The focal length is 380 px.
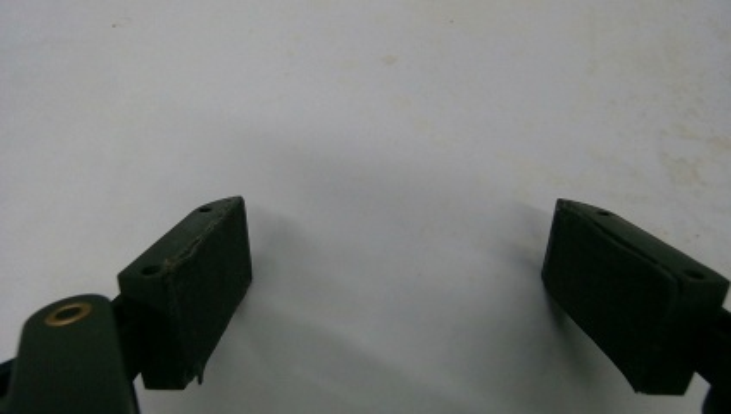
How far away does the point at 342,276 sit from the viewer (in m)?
0.105

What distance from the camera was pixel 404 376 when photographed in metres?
0.094

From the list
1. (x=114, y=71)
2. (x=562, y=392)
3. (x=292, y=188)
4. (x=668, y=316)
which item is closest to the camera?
(x=668, y=316)

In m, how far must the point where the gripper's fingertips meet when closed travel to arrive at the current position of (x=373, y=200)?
0.011

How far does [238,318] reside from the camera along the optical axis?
100 mm

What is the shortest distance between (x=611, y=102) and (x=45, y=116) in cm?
20.0

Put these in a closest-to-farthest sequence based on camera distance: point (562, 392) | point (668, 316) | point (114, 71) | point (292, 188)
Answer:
point (668, 316) → point (562, 392) → point (292, 188) → point (114, 71)

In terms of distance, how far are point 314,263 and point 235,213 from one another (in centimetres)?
3.1

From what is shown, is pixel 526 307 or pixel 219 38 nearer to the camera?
pixel 526 307

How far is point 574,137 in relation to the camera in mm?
127

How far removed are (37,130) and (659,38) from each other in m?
0.235

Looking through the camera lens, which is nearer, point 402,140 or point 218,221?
point 218,221

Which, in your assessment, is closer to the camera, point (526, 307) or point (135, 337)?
point (135, 337)

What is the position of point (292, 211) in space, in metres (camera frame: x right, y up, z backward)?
(-0.022, -0.001, -0.114)

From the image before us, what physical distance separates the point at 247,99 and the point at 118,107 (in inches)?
1.79

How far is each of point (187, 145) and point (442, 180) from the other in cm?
8.5

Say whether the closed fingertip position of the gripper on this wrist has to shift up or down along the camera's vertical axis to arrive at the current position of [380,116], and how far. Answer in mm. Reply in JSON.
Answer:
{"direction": "up", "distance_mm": 38}

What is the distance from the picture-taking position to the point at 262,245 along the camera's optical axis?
0.109 metres

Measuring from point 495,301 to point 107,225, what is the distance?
0.115m

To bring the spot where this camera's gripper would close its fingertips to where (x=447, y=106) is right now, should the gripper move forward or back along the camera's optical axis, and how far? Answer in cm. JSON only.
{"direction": "forward", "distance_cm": 2.1}

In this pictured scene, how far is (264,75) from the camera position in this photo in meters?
0.139

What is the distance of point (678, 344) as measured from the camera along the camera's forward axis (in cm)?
6.1

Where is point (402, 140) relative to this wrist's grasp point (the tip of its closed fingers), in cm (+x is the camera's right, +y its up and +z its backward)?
(0.4, 2.9, -1.4)

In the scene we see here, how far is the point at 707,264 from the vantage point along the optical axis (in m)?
0.107

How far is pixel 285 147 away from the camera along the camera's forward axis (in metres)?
0.124

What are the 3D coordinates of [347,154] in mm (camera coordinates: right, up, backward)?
(-6, 17, -123)

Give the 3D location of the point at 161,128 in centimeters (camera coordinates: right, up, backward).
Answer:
(-7.0, 2.7, -12.8)
